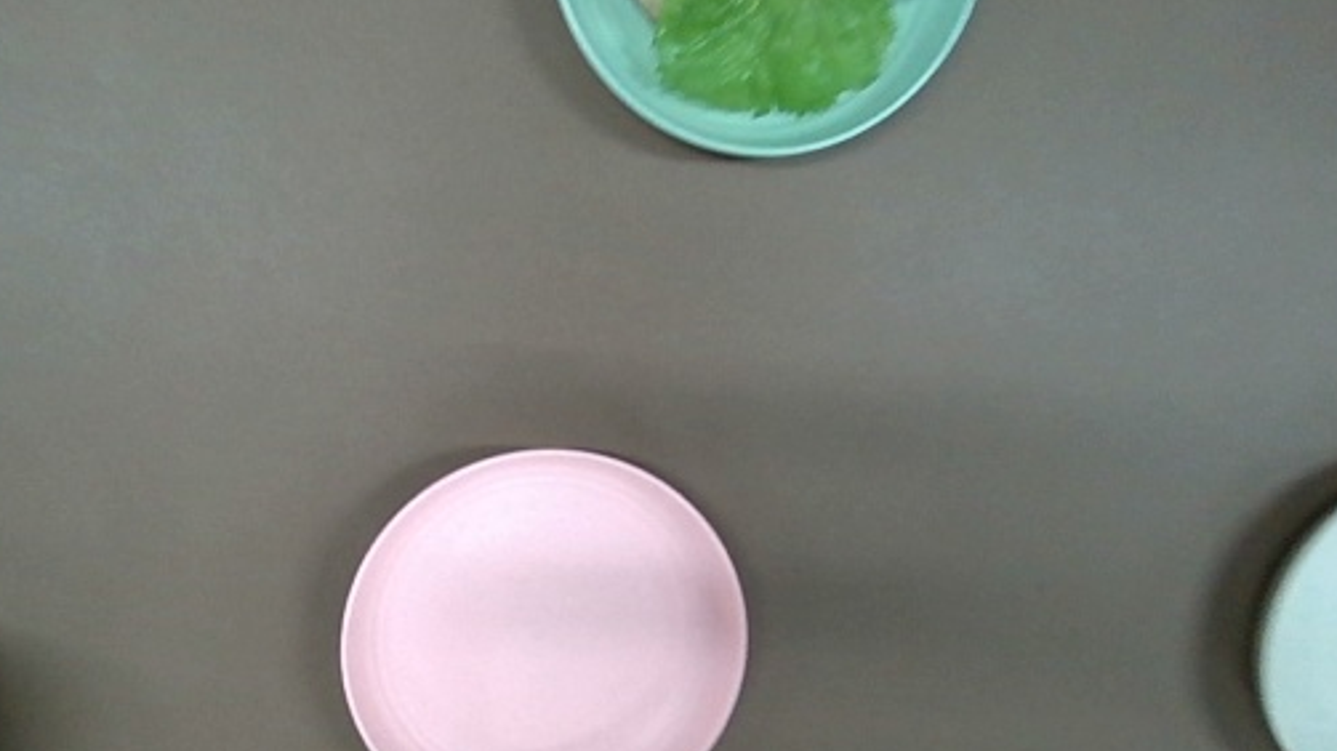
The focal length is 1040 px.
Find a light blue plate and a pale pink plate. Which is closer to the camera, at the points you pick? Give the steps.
Light blue plate: pixel (611, 25), depth ≈ 45.7 cm
Pale pink plate: pixel (547, 637), depth ≈ 52.5 cm
Comparison: 45.7 < 52.5
Closer: light blue plate
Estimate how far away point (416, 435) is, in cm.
50.1
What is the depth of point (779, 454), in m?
0.516
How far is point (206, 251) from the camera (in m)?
0.476
